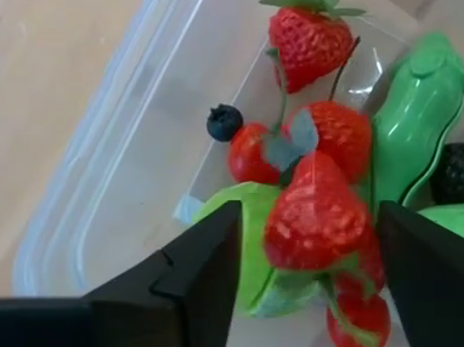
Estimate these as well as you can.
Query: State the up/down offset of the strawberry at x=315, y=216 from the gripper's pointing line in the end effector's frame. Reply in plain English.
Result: It's 0.006 m up.
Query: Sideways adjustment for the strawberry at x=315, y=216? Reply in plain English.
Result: It comes to 0.002 m to the left.
